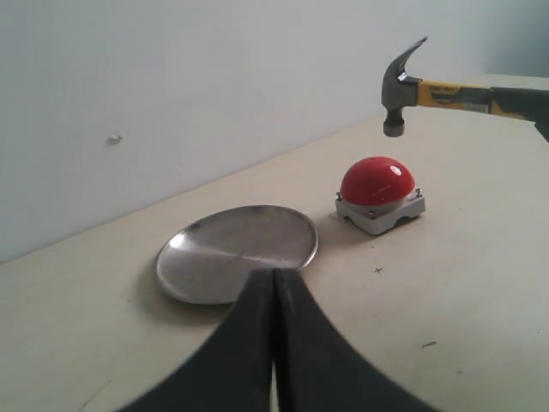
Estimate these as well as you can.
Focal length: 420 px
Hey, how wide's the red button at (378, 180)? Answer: Approximately 8.6 cm.
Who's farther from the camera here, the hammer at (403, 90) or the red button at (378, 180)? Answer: The red button.
